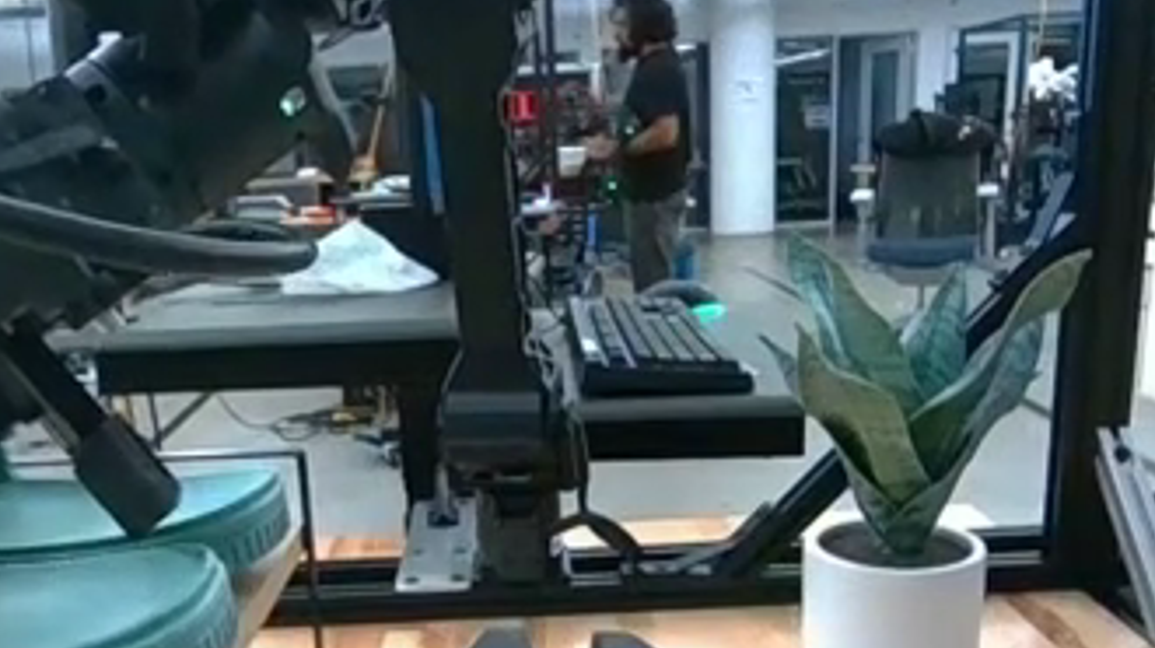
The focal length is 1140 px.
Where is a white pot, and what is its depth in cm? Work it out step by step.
Pixel: (894, 614)
Opposite edges: (804, 608), (982, 615)
Size in pixels = √((982 - 804)² + (615 - 608)²) = 178 px
Physical size ≈ 9.2 cm
Depth = focal length · physical size / size in pixels = 1140 · 9.2 / 178 = 58.9 cm
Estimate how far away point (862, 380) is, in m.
0.553
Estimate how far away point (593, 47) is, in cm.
381.3
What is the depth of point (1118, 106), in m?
0.649
